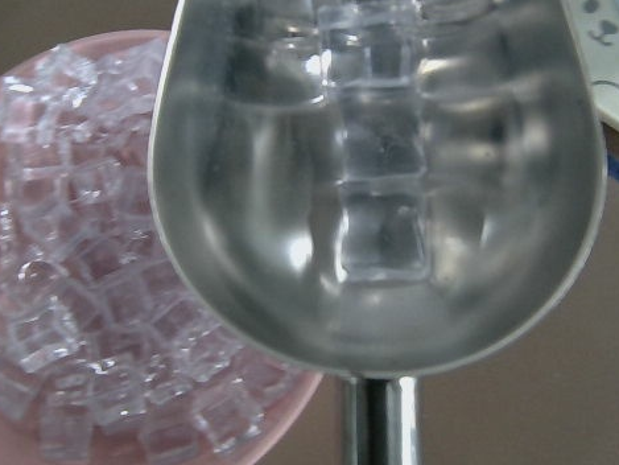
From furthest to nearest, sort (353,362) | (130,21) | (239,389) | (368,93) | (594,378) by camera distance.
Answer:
(130,21) → (594,378) → (239,389) → (368,93) → (353,362)

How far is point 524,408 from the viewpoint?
0.979ft

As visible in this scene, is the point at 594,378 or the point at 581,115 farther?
the point at 594,378

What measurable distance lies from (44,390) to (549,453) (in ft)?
0.78

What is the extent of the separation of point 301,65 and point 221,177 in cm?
3.7

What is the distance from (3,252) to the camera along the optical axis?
0.30 meters

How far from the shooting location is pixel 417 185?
0.468 feet

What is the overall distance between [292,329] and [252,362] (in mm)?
147

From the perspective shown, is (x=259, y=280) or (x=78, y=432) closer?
(x=259, y=280)

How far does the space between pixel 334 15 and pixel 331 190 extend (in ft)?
0.15

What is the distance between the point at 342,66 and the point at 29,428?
0.740 ft

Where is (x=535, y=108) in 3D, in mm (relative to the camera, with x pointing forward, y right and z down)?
(143, 53, -29)

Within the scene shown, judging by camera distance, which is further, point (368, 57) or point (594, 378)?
point (594, 378)

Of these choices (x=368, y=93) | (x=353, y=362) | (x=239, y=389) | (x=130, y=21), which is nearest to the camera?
(x=353, y=362)

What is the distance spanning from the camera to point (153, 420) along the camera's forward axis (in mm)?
274

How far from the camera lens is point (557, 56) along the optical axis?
14.6cm

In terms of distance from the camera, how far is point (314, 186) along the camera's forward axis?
0.488 feet

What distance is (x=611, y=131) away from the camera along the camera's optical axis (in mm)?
323

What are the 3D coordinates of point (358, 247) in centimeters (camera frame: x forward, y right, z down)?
(14.1, 1.1, 0.4)

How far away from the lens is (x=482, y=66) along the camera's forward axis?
0.498 feet

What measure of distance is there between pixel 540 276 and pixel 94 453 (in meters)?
0.22

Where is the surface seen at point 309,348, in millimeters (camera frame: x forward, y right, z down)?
(127, 0, 24)

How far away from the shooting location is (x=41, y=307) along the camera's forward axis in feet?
0.95
